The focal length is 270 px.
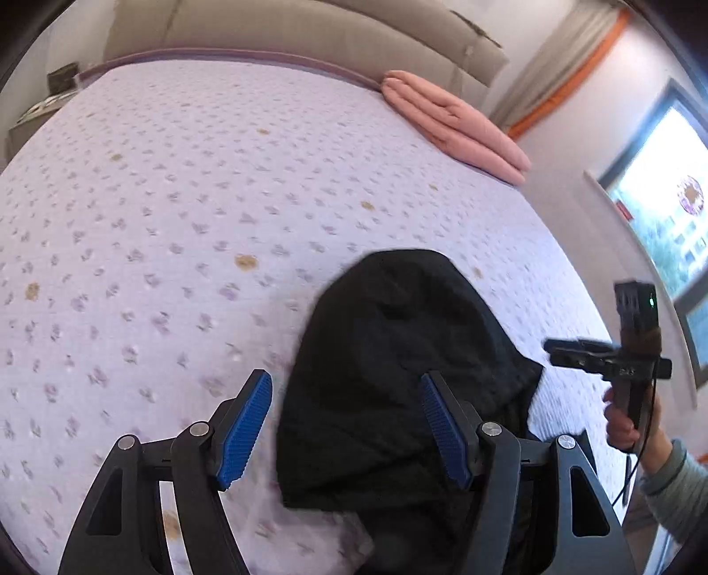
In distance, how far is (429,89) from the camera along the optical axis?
78.3 cm

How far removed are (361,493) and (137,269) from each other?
0.847 ft

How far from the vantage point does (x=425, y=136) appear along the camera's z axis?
32.09 inches

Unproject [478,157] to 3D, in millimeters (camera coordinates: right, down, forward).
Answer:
(475, -526, 824)

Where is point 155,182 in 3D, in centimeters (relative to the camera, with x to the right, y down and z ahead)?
(-23.7, -14.6, 25.1)

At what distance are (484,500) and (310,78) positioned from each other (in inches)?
44.75

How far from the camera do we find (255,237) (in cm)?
26.8

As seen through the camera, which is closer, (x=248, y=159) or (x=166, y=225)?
(x=166, y=225)

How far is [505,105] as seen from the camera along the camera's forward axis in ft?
4.499

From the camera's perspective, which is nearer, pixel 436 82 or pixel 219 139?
pixel 219 139

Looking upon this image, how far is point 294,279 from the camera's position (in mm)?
258

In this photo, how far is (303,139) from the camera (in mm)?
436

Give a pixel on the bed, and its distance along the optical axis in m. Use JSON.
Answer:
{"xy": [176, 220], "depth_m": 0.238}

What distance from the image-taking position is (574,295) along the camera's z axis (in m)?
0.675

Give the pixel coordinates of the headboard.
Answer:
(309, 31)

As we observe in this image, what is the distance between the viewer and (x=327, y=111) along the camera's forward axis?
1.923 feet

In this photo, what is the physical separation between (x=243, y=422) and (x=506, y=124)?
2.252 meters

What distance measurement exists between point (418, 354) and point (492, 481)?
14.8 cm

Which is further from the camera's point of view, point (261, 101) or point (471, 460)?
point (261, 101)
